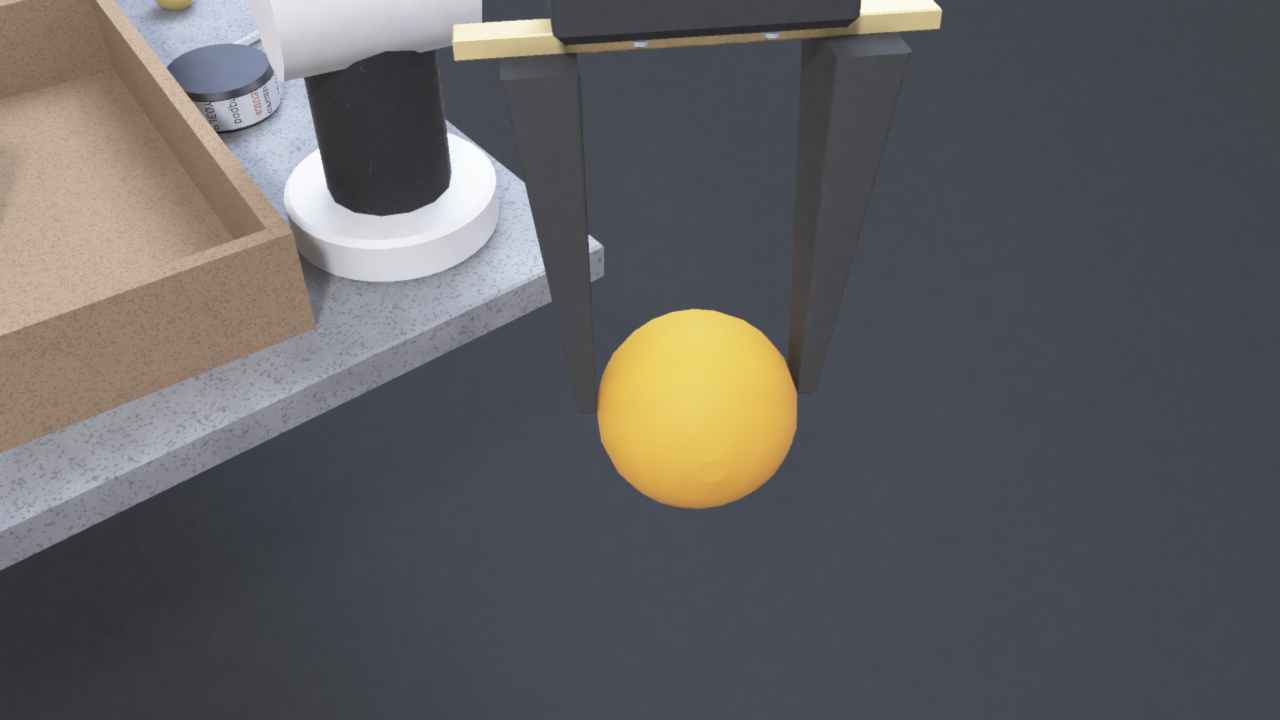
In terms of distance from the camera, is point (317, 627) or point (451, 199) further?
point (317, 627)

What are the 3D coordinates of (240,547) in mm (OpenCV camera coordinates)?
(-490, 230, 1382)

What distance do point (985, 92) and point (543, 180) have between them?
2073 millimetres

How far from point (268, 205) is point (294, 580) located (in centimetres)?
78.6

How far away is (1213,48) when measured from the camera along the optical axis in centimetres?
234.0

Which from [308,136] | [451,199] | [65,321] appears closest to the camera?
[65,321]

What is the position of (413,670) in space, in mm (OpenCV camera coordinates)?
(-254, 348, 1263)

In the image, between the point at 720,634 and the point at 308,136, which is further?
the point at 720,634

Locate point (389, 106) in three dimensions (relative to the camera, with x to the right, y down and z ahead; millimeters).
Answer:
(-152, -154, 683)

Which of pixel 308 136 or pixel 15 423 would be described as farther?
pixel 308 136

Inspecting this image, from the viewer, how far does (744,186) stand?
195.5 centimetres

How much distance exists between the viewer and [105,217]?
78.2 cm

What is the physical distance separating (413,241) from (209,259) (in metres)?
0.131

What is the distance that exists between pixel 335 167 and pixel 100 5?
0.294 m

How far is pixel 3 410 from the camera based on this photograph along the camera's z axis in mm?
614

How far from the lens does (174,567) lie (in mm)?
1359

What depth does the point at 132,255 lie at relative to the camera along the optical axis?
2.469 feet

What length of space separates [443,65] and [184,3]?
1.272 metres

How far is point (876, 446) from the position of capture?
59.78 inches

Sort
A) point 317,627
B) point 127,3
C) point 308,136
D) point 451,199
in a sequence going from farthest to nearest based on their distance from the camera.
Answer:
1. point 317,627
2. point 127,3
3. point 308,136
4. point 451,199

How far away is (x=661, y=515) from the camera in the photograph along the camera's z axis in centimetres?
142.8

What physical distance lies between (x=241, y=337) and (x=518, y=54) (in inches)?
17.39

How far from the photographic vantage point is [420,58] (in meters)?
0.680
